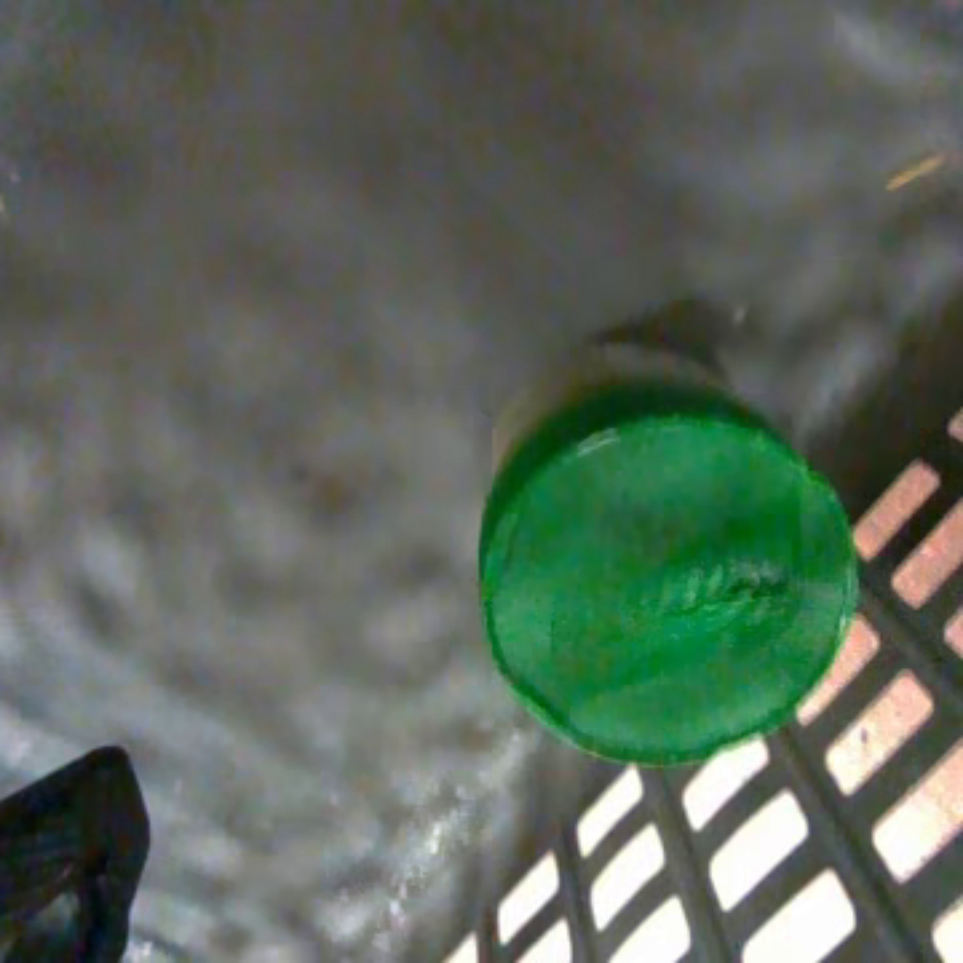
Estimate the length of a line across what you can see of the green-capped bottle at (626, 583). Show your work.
Physical span ~ 6.3 cm
Edge pixels: (509, 687), (786, 442)
Span in pixels = sqrt((786 - 509)**2 + (687 - 442)**2) = 370 px
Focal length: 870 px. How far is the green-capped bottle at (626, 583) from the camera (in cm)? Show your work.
Depth = focal length * physical span / span in pixels = 870 * 6.3 / 370 = 14.8 cm
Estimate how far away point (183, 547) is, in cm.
22.7
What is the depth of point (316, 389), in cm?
21.7
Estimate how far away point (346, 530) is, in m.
0.228
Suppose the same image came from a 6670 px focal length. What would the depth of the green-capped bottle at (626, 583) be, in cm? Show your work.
Depth = focal length * physical span / span in pixels = 6670 * 6.3 / 370 = 113.6 cm
